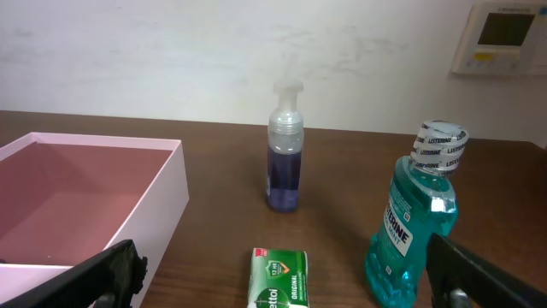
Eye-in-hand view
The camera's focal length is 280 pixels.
**Estimate the left/right move needed to align the gripper with the soap.**
Right: 7 millimeters

**In the end effector's frame, what's the up/down move from the current aim to the soap?**
Down: 134 millimeters

**what's the forward distance to the soap from the fingertips along the gripper's axis**
107 millimeters

